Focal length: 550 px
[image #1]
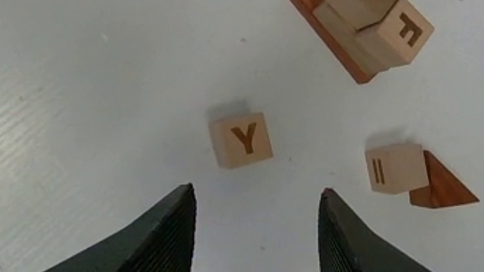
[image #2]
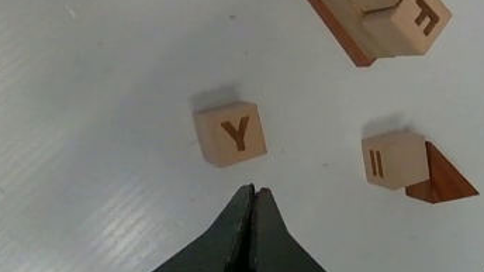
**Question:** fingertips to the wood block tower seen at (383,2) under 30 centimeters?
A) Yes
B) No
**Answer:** A) Yes

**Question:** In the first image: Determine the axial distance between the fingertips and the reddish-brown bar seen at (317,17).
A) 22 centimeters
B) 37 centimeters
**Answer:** A) 22 centimeters

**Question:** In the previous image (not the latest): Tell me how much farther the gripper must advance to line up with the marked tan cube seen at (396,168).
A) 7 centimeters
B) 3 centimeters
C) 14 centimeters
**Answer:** C) 14 centimeters

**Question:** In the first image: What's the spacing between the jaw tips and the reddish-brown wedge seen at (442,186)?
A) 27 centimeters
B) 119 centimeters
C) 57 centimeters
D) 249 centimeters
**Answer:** A) 27 centimeters

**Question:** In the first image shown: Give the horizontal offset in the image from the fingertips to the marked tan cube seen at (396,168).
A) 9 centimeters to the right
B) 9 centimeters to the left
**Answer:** A) 9 centimeters to the right

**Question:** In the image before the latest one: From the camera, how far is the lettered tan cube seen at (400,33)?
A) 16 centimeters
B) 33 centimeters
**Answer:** B) 33 centimeters

